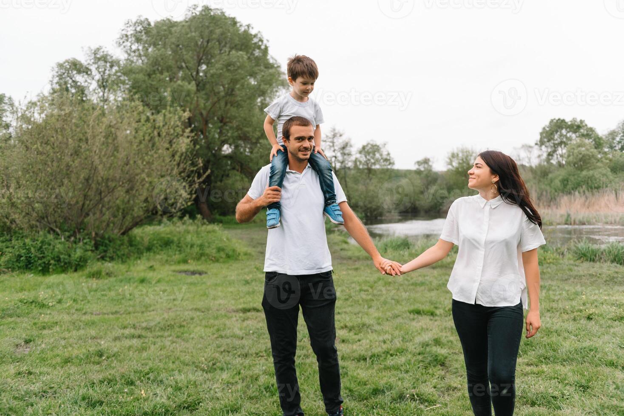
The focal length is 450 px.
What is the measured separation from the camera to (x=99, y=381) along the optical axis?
408cm

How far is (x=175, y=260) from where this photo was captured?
1197 cm

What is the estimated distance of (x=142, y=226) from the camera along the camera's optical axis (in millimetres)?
15906

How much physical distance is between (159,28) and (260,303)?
2333 cm

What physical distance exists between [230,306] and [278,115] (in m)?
4.18

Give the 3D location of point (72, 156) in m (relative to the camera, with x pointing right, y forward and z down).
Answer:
(-5.53, 10.39, -1.19)

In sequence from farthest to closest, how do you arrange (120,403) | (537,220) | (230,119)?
(230,119) > (120,403) > (537,220)

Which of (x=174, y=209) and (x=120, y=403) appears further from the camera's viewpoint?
(x=174, y=209)

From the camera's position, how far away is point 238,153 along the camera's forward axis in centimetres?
2742

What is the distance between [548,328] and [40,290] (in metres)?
7.98

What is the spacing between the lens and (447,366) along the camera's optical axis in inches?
177

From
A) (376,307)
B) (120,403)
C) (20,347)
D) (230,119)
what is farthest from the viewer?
(230,119)

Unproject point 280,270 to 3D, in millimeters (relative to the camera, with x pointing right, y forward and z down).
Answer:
(-208, 2990, 415)

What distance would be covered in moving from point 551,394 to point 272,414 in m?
2.29

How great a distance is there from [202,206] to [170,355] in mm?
23407

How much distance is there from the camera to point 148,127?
41.3 ft

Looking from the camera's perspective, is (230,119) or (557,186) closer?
(557,186)

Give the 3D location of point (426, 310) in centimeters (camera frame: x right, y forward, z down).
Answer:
(170, 668, 153)

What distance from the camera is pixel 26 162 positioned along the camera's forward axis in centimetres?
997

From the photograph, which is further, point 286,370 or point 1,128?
point 1,128

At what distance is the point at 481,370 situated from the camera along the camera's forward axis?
2.91 m

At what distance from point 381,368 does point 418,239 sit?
15.1 metres

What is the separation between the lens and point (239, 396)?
381 centimetres
